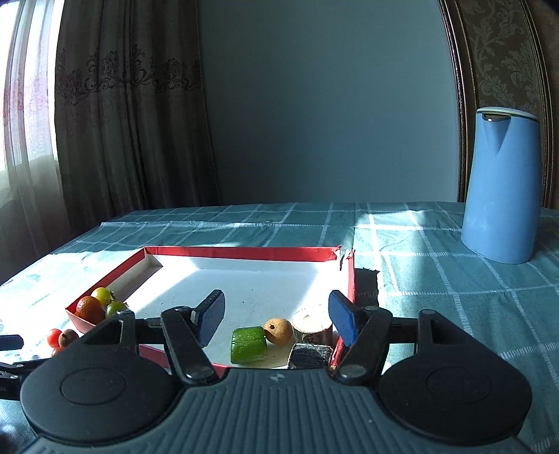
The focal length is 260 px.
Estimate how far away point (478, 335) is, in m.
0.182
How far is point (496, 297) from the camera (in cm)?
22.0
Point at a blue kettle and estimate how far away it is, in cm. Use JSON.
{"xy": [493, 238], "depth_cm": 29.2}
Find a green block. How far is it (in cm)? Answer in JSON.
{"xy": [249, 347], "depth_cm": 19.9}
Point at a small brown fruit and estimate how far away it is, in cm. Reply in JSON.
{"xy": [278, 330], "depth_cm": 21.6}
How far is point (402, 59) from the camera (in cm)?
76.5
